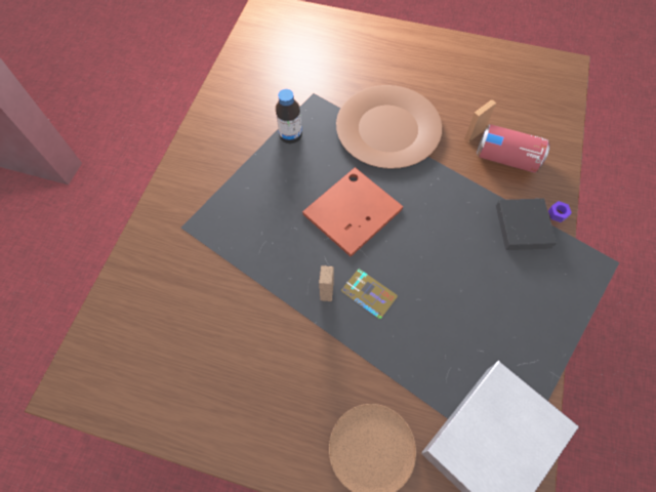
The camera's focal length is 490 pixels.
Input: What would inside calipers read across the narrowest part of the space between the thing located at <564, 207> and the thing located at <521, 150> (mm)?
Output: 70 millimetres
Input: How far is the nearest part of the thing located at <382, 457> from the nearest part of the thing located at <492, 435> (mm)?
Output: 9 millimetres
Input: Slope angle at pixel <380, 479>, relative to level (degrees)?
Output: 0°
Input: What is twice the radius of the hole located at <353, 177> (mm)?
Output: 20 millimetres
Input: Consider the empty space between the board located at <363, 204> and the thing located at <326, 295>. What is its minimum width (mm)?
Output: 64 millimetres
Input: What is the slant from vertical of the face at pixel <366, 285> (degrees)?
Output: 90°
